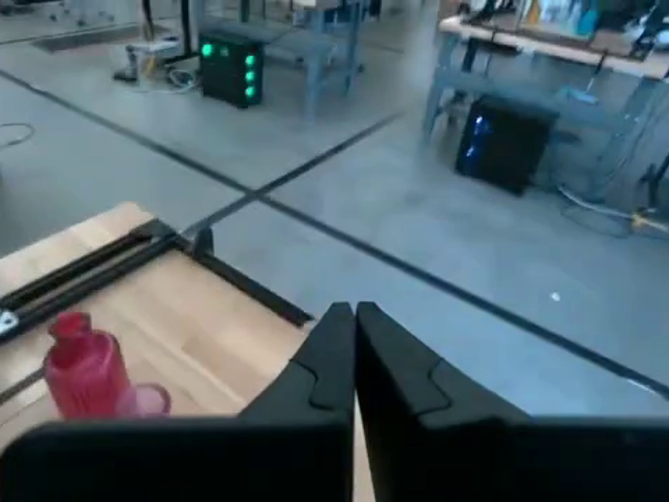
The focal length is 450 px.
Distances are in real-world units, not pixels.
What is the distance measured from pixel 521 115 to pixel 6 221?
9.474 feet

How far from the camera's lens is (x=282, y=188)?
2.704 meters

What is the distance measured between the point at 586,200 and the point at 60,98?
3.947 m

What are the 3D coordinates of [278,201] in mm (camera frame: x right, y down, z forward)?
(-329, -285, 2588)

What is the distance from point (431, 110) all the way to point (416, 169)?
52.3cm

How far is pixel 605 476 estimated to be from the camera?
0.118ft

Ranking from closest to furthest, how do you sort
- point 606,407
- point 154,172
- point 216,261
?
point 216,261
point 606,407
point 154,172

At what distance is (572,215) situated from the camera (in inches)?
109.67

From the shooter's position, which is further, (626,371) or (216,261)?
(626,371)

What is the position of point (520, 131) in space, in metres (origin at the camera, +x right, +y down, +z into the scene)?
(1.102, -0.708, 2.723)

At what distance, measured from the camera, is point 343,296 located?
6.636 ft

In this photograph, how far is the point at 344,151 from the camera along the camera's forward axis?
10.456 ft

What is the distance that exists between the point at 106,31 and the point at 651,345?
5.623 metres

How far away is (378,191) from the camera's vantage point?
277.4 cm

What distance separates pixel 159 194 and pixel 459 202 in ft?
5.841

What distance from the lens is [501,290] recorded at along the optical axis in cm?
216.8

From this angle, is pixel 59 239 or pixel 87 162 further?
pixel 87 162

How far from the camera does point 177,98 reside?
3.709 metres

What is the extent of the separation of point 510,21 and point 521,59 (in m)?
0.496

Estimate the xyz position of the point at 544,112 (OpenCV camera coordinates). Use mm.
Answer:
(1248, -828, 2737)

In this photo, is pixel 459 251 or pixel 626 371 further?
pixel 459 251

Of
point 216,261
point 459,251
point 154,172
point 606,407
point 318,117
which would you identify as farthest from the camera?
point 318,117

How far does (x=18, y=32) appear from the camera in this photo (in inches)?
180.45
